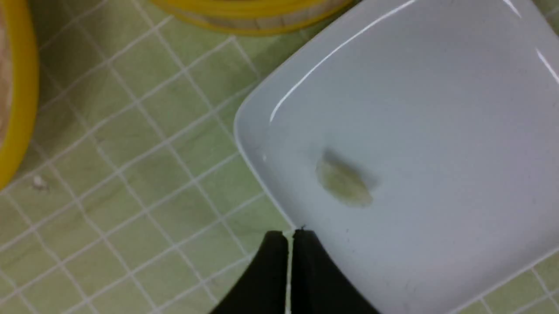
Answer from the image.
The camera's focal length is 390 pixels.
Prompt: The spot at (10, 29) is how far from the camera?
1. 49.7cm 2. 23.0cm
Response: 2

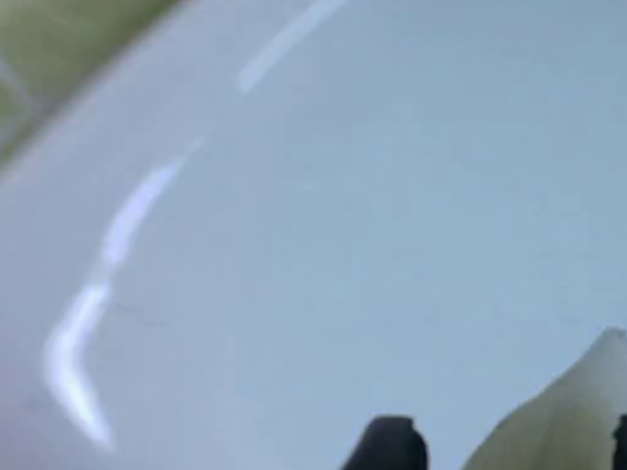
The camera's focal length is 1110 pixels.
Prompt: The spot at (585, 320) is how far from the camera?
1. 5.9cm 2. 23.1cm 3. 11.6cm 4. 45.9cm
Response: 2

